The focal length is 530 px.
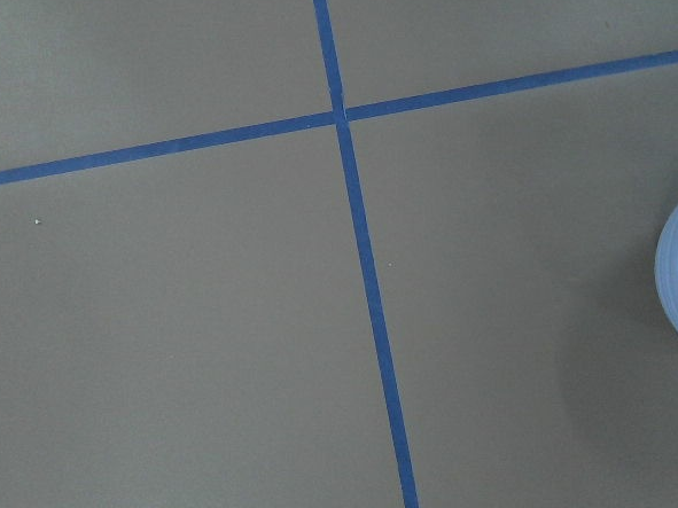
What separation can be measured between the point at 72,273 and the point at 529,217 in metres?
0.332

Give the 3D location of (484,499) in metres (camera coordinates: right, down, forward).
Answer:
(0.103, 0.173, 0.374)

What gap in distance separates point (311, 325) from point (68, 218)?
0.193 m

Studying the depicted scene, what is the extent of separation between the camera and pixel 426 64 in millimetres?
391

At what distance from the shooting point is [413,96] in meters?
0.389

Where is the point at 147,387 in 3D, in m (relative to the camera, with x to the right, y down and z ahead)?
(-0.137, 0.096, 0.379)

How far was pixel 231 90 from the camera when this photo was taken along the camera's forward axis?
15.35 inches

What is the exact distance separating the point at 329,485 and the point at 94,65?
0.350 metres

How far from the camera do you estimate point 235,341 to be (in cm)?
38.0

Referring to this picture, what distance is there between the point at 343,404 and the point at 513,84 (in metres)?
0.261

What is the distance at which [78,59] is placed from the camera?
392mm

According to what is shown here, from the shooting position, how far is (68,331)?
0.381 m

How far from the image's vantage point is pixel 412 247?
0.384m

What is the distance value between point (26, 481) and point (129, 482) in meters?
0.075

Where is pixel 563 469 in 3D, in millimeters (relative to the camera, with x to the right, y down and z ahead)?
(159, 152, 375)

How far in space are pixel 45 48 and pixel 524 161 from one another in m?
0.362

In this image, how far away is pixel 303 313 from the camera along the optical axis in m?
0.381

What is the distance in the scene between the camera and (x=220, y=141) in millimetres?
388
